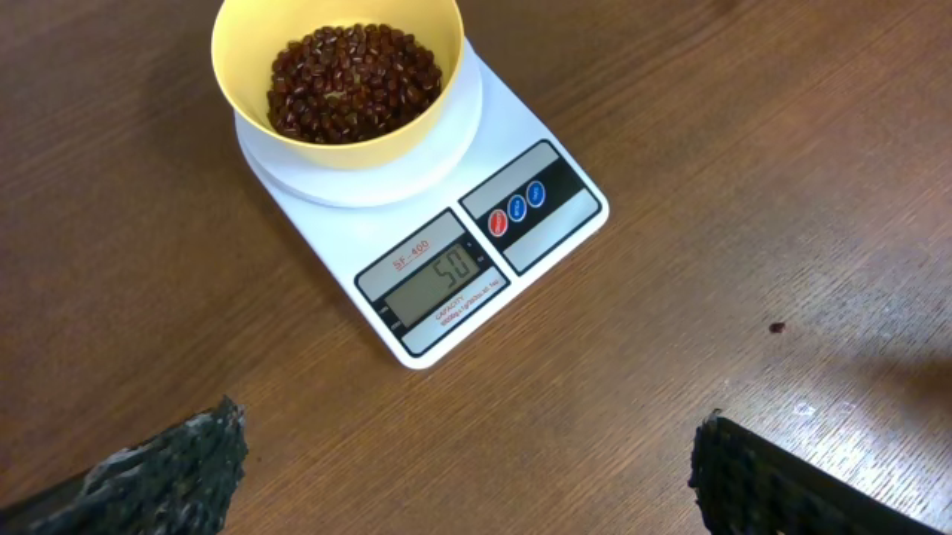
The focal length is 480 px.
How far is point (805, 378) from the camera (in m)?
0.280
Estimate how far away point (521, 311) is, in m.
0.283
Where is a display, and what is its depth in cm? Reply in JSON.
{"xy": [432, 283], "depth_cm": 26.7}
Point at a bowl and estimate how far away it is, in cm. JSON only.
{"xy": [357, 149], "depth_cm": 21.8}
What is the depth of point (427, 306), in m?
0.263
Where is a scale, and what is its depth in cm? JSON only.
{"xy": [335, 187], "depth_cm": 26.2}
